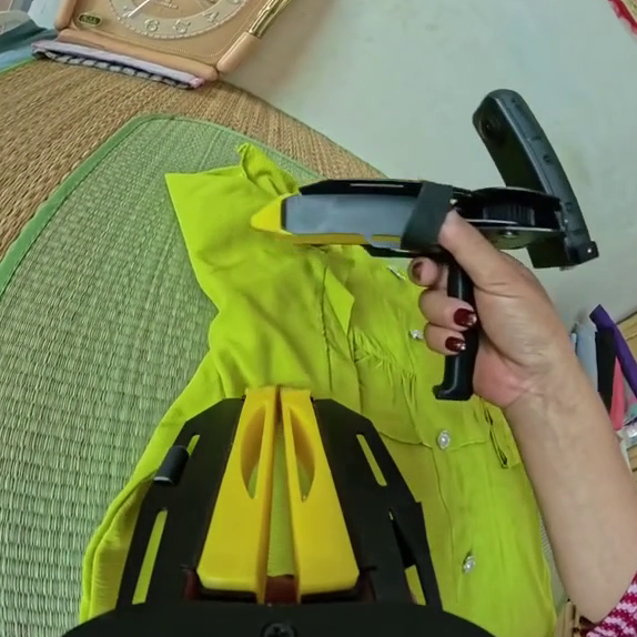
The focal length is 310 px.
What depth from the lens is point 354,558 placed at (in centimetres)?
5.5

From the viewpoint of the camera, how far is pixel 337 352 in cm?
27.1

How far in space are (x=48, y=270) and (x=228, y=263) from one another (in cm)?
13.6

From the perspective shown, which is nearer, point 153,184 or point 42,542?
point 42,542

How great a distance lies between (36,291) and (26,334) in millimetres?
33

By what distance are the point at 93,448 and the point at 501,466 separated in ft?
1.727

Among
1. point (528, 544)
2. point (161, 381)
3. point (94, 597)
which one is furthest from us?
point (528, 544)

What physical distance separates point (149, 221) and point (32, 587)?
271mm

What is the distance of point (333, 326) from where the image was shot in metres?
0.282

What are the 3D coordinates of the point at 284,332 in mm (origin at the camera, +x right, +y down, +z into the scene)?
(-25, 10, 233)

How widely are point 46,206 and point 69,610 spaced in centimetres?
27.8

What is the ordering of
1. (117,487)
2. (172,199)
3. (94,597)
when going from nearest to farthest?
(94,597) → (117,487) → (172,199)

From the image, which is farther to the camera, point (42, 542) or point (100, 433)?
point (100, 433)

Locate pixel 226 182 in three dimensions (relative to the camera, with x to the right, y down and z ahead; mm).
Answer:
(-85, -138, 292)

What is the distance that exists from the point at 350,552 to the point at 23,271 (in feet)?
0.786

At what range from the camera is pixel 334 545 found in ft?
0.189

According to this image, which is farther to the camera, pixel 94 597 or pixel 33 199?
pixel 33 199

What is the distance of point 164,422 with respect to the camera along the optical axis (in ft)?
0.495

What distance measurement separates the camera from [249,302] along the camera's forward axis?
22.8 centimetres

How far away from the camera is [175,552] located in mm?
50

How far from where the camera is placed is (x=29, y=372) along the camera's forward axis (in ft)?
0.401

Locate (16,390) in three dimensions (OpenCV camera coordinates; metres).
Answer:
(-0.161, 0.027, 0.112)

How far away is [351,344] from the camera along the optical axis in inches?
11.93
